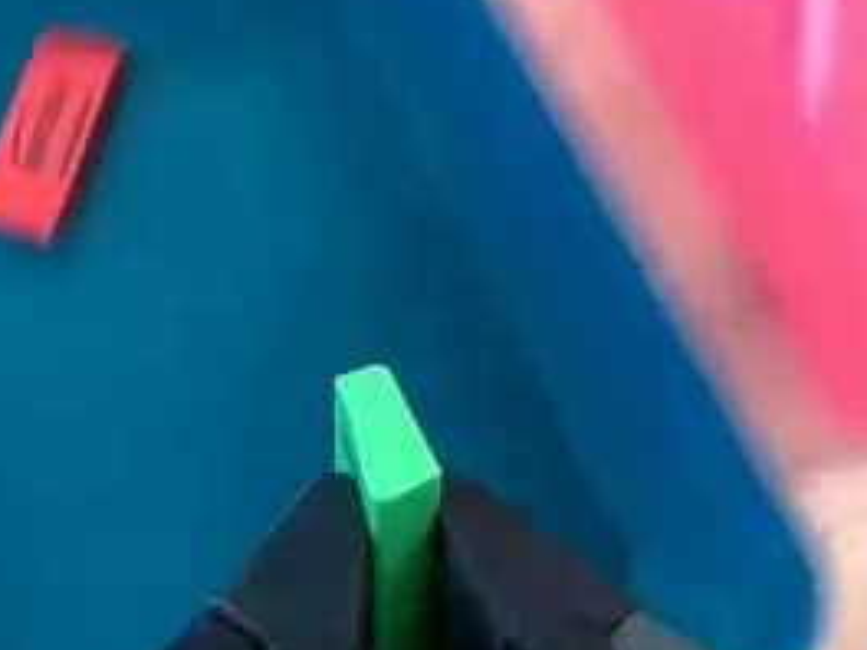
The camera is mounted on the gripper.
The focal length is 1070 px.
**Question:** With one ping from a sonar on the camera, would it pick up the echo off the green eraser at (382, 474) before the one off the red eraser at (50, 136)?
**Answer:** yes

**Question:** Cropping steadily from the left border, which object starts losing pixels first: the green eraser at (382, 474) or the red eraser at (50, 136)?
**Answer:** the red eraser

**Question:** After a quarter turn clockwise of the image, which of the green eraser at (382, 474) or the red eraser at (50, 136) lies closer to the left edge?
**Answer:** the green eraser

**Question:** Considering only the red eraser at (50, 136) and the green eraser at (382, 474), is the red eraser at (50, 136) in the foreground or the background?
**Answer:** the background

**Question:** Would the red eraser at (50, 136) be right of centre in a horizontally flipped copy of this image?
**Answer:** yes

